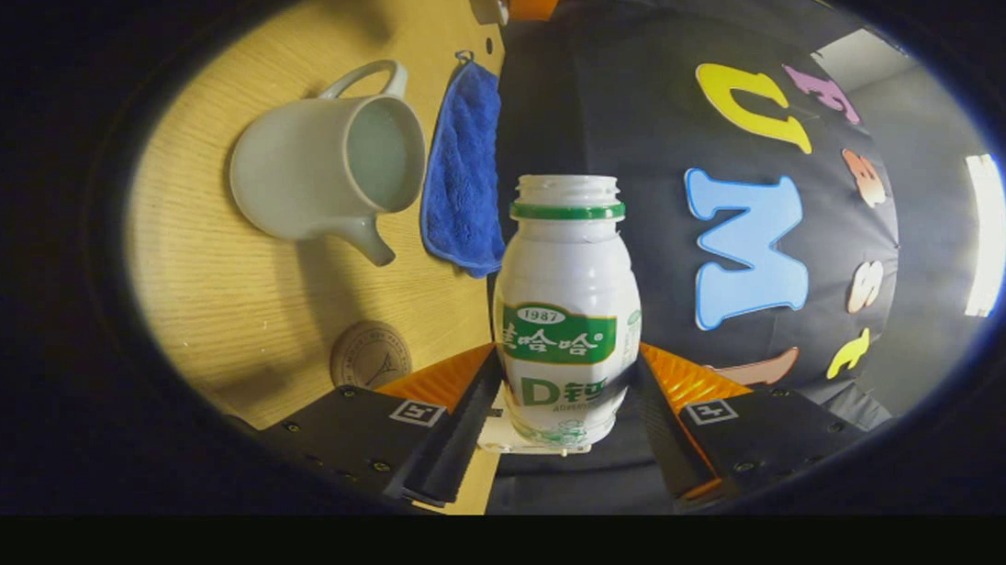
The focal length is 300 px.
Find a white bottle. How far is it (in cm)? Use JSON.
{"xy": [566, 314], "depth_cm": 9.8}
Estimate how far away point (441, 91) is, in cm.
30.8
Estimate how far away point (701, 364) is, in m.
0.459
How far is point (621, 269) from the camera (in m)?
0.106
